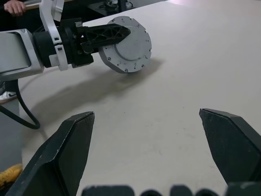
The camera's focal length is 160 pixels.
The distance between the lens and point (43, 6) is 0.20 metres.
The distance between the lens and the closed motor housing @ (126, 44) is 0.26 metres.
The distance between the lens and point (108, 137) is 0.20 metres.
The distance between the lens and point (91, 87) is 0.28 metres.
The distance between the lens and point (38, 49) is 0.21 metres.
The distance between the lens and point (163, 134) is 0.20 metres.
